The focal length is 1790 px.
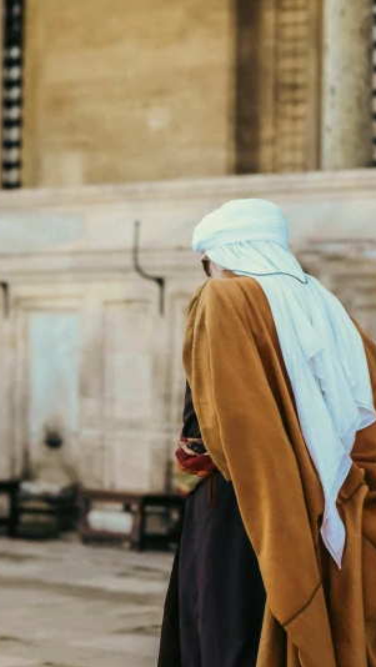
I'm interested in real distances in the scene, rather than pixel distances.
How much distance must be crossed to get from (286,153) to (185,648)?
49.3 ft

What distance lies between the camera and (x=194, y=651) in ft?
15.2

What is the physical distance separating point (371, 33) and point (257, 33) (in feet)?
17.4

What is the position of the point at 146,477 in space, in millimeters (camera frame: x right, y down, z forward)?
(-332, 1161, 14342)

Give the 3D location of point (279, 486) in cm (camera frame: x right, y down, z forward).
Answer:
(23, 38, 444)

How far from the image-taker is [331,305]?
478 cm

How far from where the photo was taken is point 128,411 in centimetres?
1441

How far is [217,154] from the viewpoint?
19.4 metres

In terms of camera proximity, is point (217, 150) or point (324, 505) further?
point (217, 150)

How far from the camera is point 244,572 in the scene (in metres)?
4.57

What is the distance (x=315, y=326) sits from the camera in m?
4.67

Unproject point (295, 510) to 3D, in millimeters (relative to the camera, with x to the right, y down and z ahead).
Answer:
(267, 439, 4426)

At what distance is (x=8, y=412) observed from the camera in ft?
50.3

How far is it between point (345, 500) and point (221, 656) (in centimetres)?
51

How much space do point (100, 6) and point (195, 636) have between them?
16513 millimetres

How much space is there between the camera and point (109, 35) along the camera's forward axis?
20.4 metres

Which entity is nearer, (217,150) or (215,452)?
(215,452)

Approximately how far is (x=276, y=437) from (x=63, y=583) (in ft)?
24.3

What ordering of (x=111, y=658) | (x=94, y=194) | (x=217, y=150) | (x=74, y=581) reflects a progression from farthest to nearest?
1. (x=217, y=150)
2. (x=94, y=194)
3. (x=74, y=581)
4. (x=111, y=658)

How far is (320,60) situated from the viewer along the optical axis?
19.2m

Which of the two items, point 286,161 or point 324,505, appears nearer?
point 324,505

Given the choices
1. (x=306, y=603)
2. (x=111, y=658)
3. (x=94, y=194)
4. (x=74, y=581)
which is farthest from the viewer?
(x=94, y=194)

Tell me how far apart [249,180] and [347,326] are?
902 centimetres
